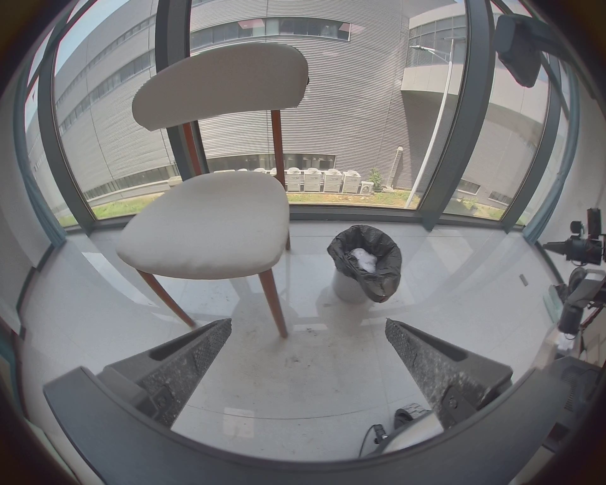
[INFO] the point at (182, 113) depth estimate: 29.5 cm
[INFO] est. distance the point at (379, 141) to the point at (298, 274): 81.8 cm
[INFO] the point at (273, 361) observed depth: 47.5 cm
[INFO] estimated depth of the point at (298, 274): 72.9 cm
[INFO] estimated depth of the point at (407, 202): 103.5 cm
[INFO] nearest pick (the point at (197, 117), the point at (379, 141)): the point at (197, 117)
